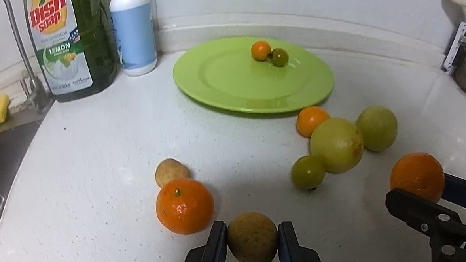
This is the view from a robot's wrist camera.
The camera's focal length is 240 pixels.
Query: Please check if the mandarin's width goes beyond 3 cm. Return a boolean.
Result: True
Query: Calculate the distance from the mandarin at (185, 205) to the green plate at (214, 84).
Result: roughly 19.6 cm
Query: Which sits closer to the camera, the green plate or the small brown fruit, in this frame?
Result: The small brown fruit is closer.
